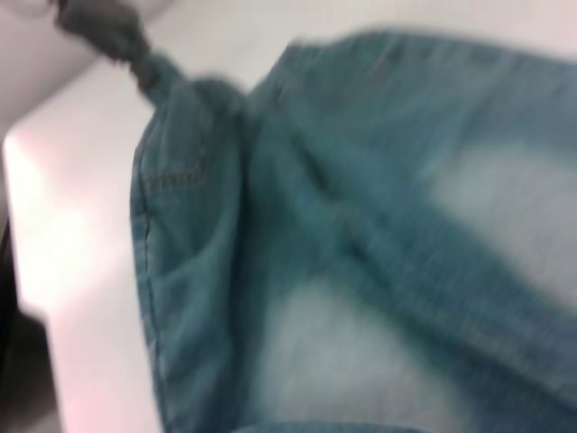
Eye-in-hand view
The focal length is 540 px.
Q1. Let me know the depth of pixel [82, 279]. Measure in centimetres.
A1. 52.4

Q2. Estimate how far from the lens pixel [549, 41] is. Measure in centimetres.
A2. 43.7

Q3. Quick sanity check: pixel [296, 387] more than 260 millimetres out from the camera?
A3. Yes

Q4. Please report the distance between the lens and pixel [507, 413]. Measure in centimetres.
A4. 26.8

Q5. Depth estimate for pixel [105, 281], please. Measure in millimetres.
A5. 504

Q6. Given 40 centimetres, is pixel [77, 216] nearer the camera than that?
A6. No

